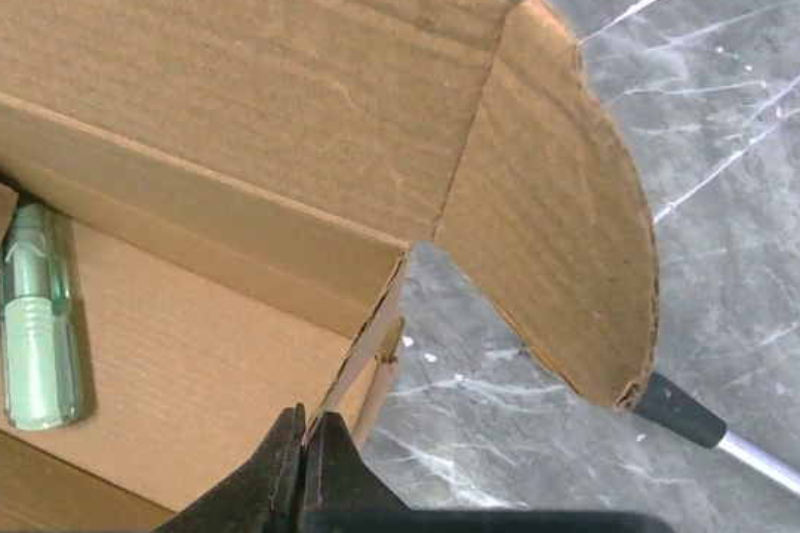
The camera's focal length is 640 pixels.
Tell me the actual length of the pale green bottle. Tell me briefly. Somewhere around 3.3 in.
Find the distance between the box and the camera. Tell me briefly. Its depth is about 3.6 in.
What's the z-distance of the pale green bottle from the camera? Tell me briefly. Roughly 9.1 in from the viewpoint.
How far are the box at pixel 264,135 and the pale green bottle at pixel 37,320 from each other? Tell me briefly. approx 6.8 in
